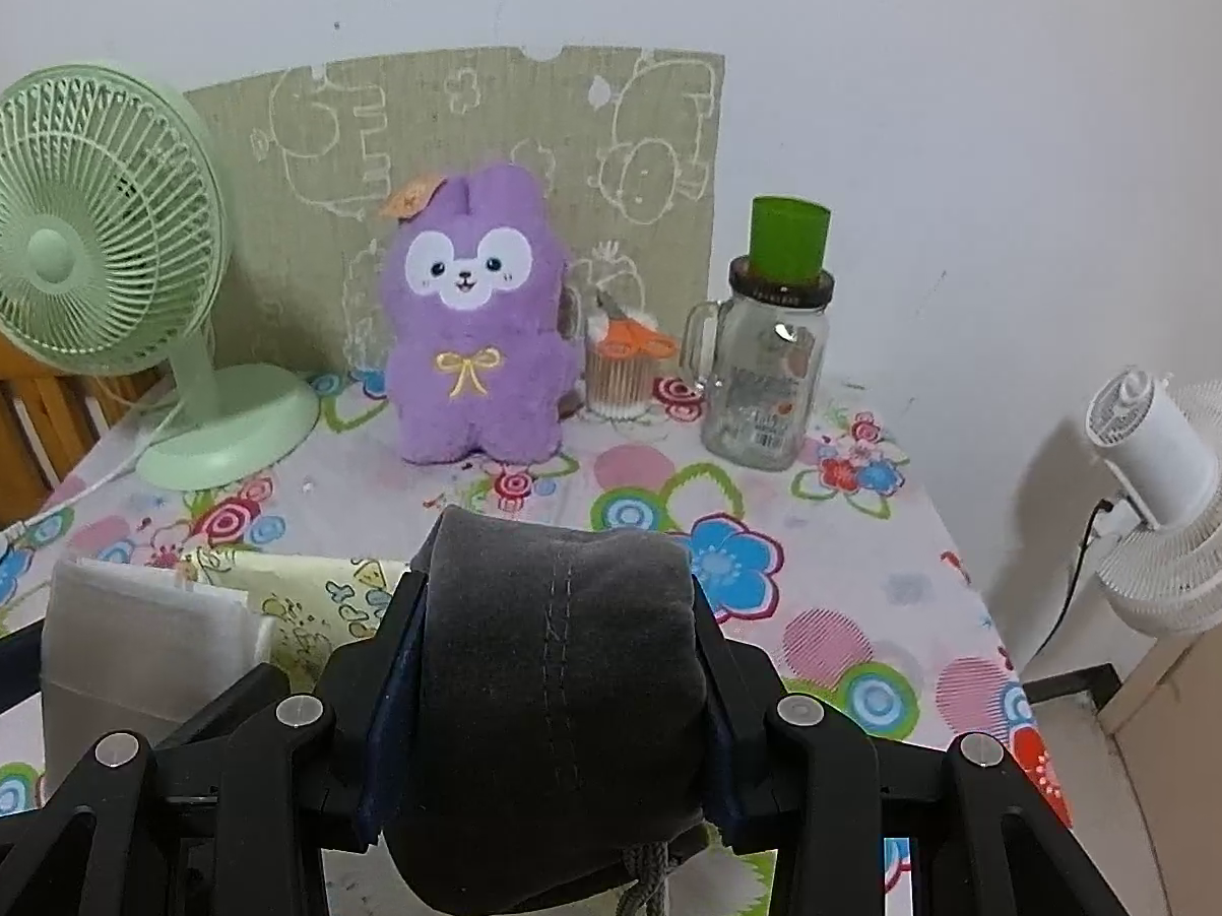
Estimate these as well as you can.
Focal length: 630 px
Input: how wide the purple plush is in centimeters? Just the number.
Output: 12.0
